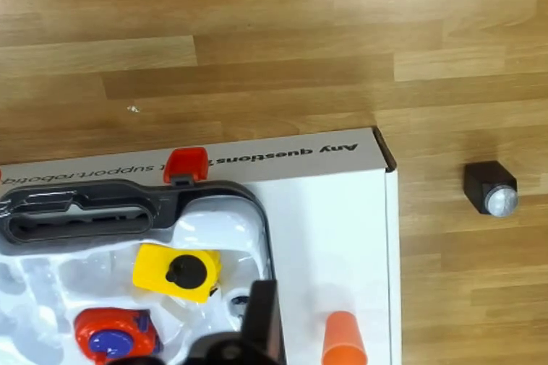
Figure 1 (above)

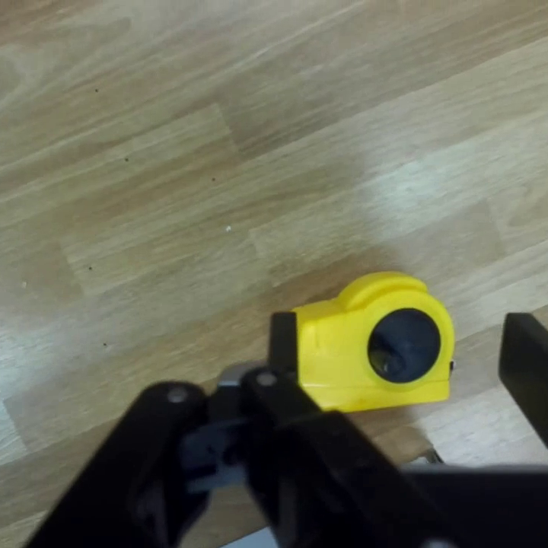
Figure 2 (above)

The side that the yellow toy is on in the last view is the right.
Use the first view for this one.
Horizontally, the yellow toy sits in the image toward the left.
